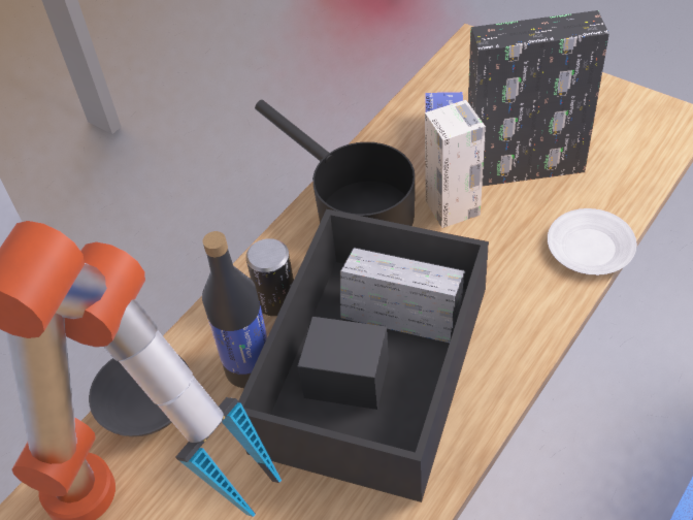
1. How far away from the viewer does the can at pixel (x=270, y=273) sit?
1.42 m.
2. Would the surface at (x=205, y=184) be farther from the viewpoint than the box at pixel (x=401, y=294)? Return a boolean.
True
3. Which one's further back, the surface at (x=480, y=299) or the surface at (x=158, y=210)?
The surface at (x=158, y=210).
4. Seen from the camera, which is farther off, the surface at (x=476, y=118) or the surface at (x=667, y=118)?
The surface at (x=667, y=118).
